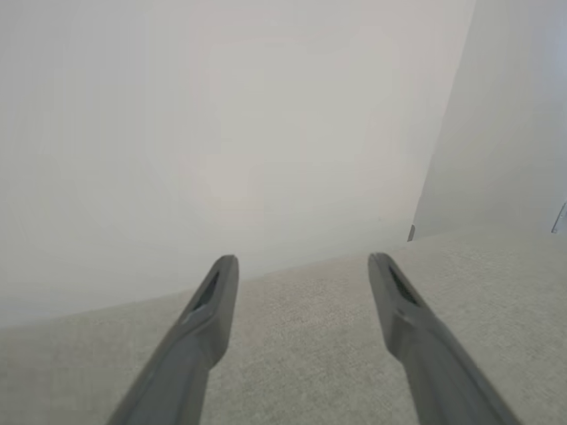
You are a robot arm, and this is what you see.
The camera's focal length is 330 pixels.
> I'd like the distance from the camera to the spot at column 547, row 309. Roughly is fine.
28 centimeters.
> How much greater is the camera distance to the pale wall at column 146, row 116 than to the spot at column 246, row 395? Roughly is fine.
17 centimeters.
> Quick one: depth of the spot at column 391, row 281? Roughly is fine.
9 centimeters.
> Which sits in front relative to the camera, the spot at column 115, row 10 or the spot at column 129, row 317?
The spot at column 129, row 317.
> What's the spatial distance between the pale wall at column 146, row 116 and the spot at column 65, row 81? Roughly is fine.
7 centimeters.
